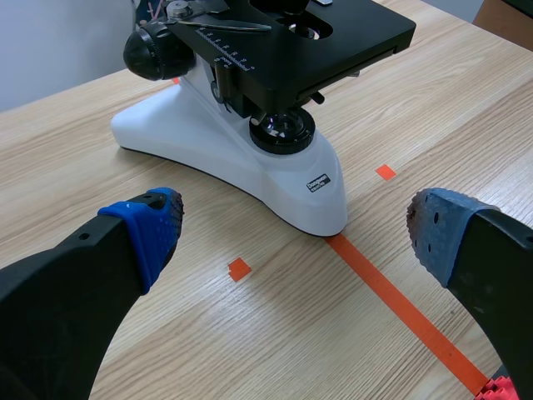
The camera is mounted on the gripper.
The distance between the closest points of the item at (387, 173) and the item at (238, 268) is 199 mm.
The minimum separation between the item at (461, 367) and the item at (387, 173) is 105 mm.
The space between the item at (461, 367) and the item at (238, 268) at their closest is 85 mm.
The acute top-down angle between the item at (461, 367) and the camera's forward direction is 38°.
